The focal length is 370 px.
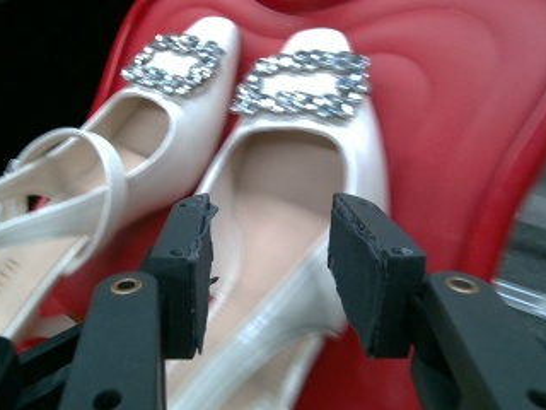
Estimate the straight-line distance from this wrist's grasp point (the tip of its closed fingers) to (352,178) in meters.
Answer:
0.06

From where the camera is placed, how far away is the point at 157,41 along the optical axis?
20.6cm

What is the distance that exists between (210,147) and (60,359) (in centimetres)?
15.0

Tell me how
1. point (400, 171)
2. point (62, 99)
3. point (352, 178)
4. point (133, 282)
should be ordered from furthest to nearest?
point (62, 99) → point (400, 171) → point (352, 178) → point (133, 282)

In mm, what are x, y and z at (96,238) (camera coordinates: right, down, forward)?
(-81, 15, 163)

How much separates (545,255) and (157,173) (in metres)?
1.54

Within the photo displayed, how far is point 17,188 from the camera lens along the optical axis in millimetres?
182

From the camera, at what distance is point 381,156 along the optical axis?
176 mm

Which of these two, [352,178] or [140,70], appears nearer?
[352,178]

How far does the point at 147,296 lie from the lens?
0.07 metres

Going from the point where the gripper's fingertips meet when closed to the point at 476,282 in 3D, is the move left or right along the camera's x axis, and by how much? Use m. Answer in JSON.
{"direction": "right", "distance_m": 0.040}

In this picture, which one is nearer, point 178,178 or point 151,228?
point 178,178

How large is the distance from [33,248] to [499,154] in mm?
215

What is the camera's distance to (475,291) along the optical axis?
71 mm

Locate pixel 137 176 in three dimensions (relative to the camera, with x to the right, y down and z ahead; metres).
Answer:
(-0.065, -0.013, 0.172)

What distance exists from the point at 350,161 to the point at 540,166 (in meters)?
0.07

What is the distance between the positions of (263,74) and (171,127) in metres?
0.06

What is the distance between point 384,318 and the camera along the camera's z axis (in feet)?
0.25

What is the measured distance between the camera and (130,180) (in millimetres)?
171

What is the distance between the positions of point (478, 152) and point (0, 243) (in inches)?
8.08

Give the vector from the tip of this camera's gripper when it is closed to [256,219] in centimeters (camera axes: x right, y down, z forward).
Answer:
(-0.8, 0.1, 8.3)

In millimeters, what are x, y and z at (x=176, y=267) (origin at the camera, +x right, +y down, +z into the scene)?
(-20, 13, 74)

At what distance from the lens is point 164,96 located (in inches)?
7.33

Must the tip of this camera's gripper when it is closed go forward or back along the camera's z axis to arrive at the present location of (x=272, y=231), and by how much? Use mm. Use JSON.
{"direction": "forward", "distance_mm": 79}

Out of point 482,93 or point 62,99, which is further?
point 62,99

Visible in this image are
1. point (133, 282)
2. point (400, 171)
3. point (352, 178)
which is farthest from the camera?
point (400, 171)

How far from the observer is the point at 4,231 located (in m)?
0.14
